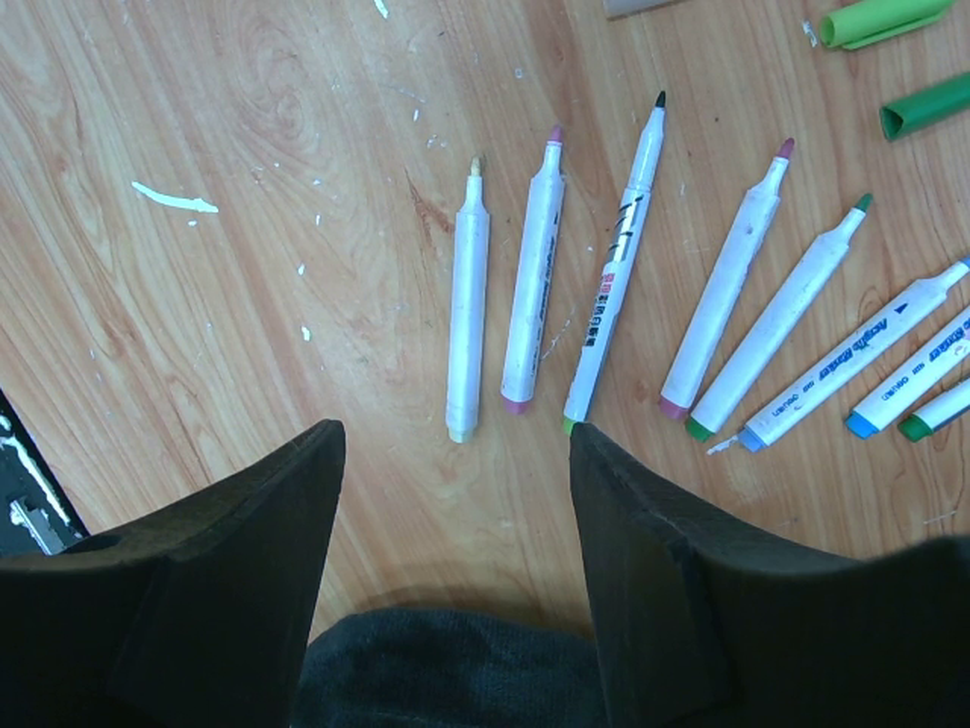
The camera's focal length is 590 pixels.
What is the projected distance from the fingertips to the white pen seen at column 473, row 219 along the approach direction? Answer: Estimated 101 mm.
